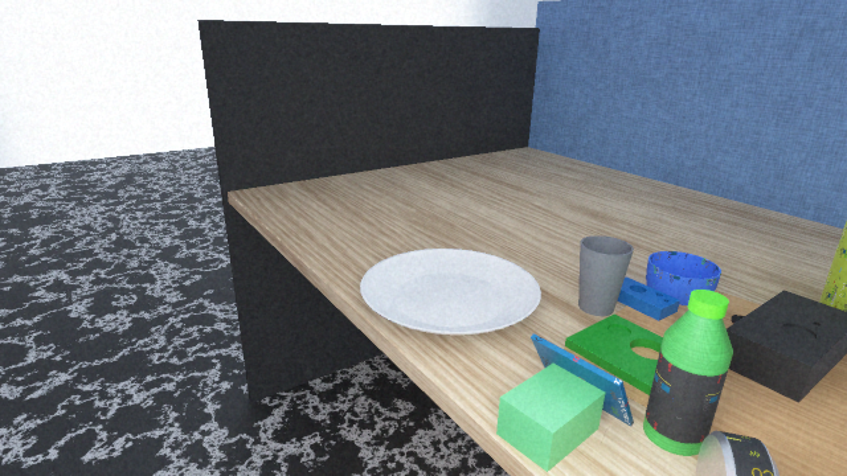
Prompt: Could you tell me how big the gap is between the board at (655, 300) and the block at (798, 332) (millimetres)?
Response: around 91 mm

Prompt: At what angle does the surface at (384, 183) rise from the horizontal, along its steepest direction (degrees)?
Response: around 0 deg

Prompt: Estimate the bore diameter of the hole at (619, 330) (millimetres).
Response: around 29 mm

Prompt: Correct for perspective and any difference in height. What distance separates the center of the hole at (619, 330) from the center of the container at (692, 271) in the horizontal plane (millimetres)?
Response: around 193 mm

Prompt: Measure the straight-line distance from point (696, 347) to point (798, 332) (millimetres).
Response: around 261 mm

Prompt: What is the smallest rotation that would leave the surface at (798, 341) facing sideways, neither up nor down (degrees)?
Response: around 85 deg

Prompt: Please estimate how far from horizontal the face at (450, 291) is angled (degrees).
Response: around 0 deg

